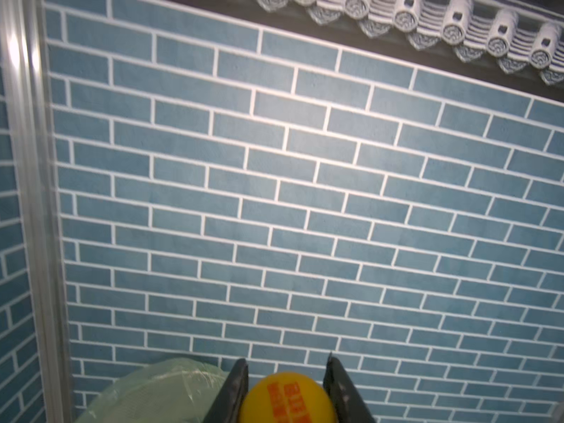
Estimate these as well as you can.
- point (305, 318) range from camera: 48.7 cm
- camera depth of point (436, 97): 40.7 cm
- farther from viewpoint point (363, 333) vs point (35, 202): point (363, 333)
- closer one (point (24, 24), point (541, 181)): point (24, 24)
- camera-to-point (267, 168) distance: 42.3 cm
